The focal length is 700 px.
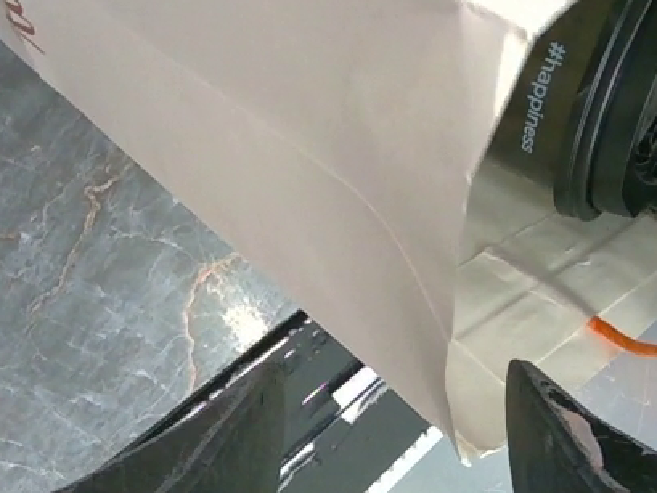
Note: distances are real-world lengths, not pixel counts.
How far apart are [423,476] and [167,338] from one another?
196 millimetres

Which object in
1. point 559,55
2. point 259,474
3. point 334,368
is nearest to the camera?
point 259,474

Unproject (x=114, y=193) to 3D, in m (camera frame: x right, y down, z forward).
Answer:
(-0.099, -0.024, 0.340)

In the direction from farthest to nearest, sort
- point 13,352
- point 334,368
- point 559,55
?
point 334,368
point 13,352
point 559,55

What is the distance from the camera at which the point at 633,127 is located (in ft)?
0.594

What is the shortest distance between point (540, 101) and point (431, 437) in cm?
30.2

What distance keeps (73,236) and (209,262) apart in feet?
0.217

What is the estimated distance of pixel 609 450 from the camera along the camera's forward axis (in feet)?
0.289

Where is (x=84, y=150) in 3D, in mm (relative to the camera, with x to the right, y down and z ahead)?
(-110, -43, 332)

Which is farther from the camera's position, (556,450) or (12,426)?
(12,426)

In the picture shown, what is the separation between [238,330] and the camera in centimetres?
37.6

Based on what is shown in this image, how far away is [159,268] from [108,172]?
0.169 feet

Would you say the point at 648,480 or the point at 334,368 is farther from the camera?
the point at 334,368

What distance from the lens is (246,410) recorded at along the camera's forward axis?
0.110 m

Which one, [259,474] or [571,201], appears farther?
[571,201]

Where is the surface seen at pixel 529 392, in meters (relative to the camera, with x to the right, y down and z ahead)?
(0.034, 0.025, 0.114)

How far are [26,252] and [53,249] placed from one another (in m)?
0.011

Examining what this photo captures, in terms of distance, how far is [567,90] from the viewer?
0.606ft

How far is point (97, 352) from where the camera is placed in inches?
13.38

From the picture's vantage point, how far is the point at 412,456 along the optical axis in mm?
438

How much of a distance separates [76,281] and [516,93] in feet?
0.739

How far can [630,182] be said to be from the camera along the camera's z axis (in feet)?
0.649

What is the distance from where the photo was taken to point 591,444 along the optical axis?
3.57 inches
